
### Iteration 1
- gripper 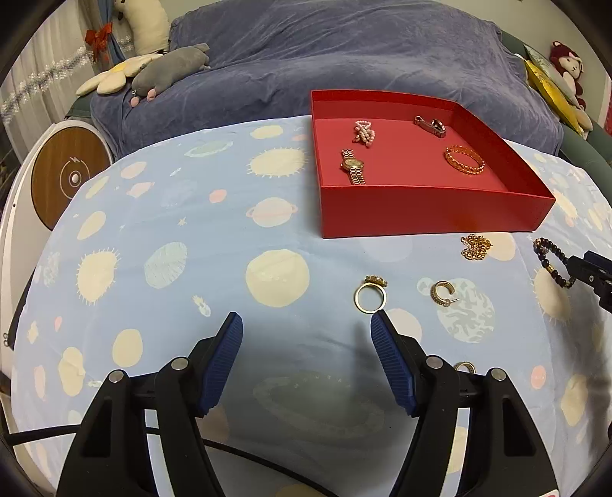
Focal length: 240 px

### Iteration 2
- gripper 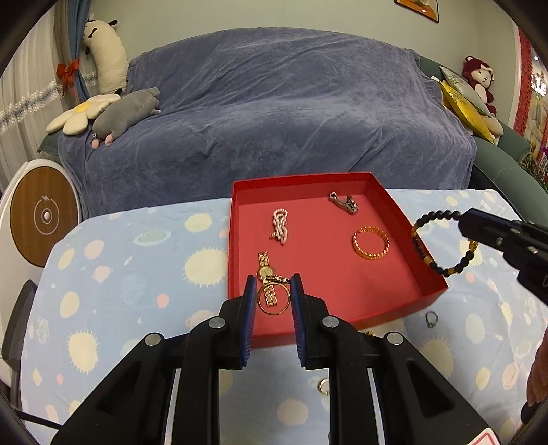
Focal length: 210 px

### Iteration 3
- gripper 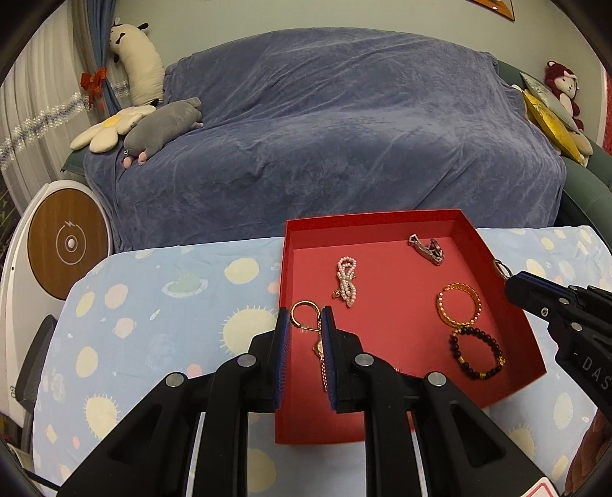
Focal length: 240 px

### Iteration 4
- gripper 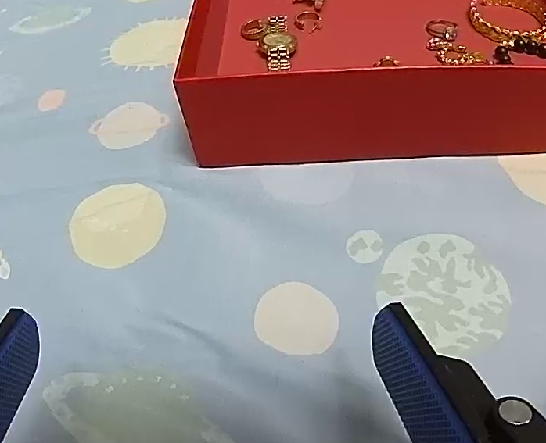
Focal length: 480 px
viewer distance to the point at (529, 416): 7.6 cm.
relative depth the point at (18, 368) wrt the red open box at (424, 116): -9.4 cm.
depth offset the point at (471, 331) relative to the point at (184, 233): -3.8 cm.
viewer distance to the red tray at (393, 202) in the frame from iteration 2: 28.4 cm.
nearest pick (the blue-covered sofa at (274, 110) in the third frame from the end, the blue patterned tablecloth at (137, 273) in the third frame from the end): The blue patterned tablecloth.
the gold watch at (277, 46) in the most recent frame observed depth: 26.1 cm.
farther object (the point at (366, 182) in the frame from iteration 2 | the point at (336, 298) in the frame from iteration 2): The point at (366, 182) in the frame from iteration 2.
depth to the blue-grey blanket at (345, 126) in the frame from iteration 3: 69.3 cm.
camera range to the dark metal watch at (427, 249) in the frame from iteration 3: 28.2 cm.
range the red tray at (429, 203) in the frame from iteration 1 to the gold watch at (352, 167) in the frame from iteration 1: 9.6 cm.
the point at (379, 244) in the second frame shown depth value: 28.9 cm.
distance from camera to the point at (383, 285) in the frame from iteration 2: 24.2 cm.
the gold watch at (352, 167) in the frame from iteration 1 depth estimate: 21.9 cm.
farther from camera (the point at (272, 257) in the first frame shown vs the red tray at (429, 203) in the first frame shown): The point at (272, 257) in the first frame shown.
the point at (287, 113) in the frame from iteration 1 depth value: 69.7 cm.
